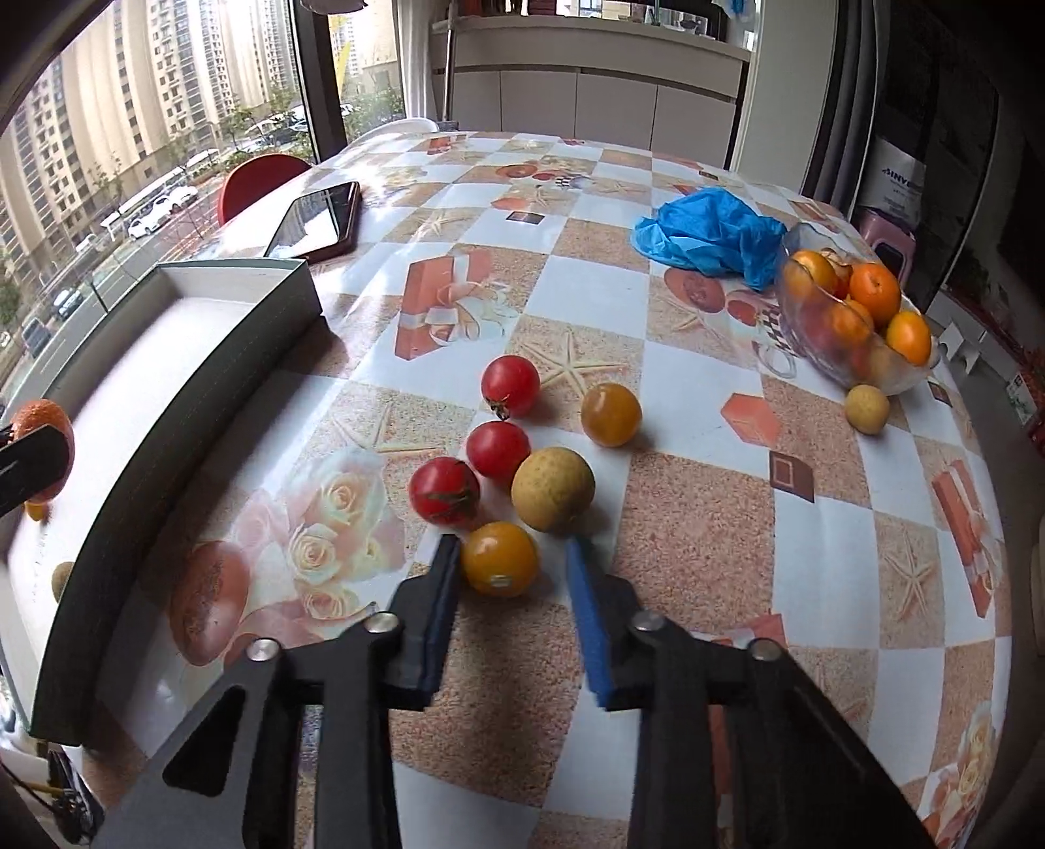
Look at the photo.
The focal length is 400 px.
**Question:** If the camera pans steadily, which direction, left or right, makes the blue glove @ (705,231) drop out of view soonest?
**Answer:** left

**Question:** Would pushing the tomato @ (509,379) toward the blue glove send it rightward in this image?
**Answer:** yes

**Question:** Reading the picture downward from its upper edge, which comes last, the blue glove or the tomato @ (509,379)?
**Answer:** the tomato

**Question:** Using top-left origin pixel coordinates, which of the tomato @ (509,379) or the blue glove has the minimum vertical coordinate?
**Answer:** the blue glove

